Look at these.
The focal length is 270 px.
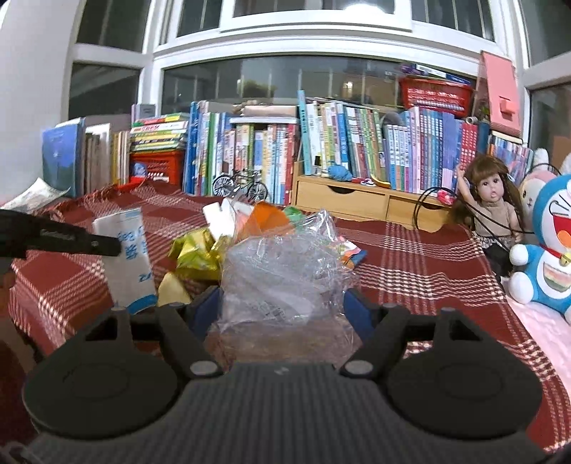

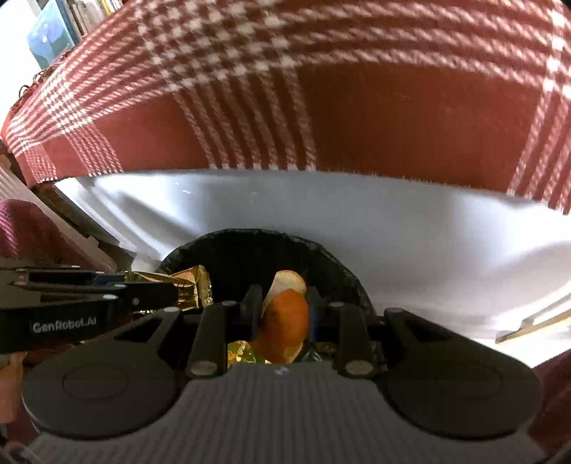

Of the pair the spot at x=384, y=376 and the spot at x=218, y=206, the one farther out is the spot at x=218, y=206.
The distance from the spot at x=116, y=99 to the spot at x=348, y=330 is 0.22 m.
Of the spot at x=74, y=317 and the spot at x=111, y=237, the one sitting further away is the spot at x=111, y=237.
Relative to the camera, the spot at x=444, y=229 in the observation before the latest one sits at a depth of 0.55 m.
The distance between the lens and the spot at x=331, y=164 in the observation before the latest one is 0.72 m.
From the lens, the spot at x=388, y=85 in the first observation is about 0.80 m away.
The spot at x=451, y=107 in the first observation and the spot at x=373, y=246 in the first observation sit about 0.46 m from each other.
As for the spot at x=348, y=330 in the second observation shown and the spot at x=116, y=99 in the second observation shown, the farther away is the spot at x=116, y=99 in the second observation shown.
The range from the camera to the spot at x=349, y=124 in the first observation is 0.68 m.
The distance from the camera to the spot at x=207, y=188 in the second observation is 0.33 m.
